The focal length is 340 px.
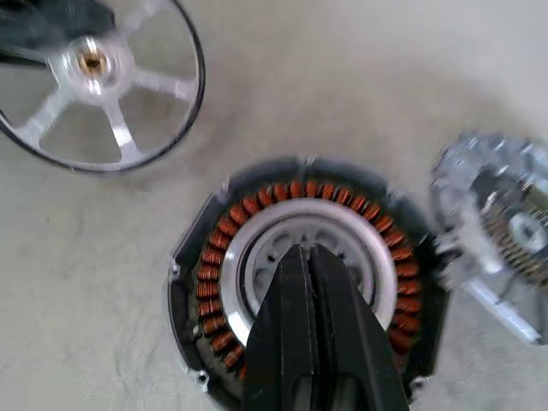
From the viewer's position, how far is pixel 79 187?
0.532ft

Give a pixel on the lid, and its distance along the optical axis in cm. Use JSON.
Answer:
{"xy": [501, 210], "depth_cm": 13.4}

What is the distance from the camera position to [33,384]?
0.12 metres

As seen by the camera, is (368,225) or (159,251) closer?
(368,225)

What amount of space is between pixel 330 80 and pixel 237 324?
0.14m

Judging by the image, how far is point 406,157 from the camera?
0.17 metres

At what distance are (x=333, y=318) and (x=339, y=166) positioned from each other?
0.226 feet

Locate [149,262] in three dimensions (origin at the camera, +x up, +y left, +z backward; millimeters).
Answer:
(-25, 52, -146)

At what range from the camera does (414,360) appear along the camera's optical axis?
0.10m

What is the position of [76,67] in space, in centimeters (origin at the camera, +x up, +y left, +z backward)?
(4.9, 6.9, -12.0)

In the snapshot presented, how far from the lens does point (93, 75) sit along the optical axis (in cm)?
12.4

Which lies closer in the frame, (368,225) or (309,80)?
(368,225)

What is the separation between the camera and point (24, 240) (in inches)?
5.94

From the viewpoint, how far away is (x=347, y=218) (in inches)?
4.27

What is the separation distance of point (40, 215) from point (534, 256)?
0.21 metres

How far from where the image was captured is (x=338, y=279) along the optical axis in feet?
0.25

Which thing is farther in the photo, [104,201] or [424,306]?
[104,201]

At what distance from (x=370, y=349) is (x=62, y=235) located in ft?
0.47
